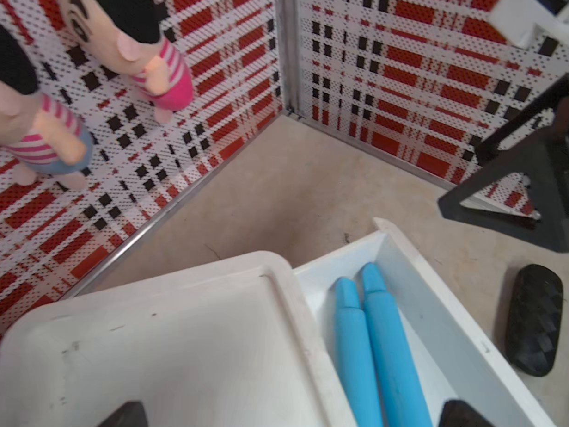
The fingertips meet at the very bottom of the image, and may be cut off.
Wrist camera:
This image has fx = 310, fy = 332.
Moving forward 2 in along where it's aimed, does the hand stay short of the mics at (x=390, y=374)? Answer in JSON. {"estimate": true}
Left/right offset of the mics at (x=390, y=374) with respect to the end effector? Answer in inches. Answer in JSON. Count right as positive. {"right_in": 3.3}
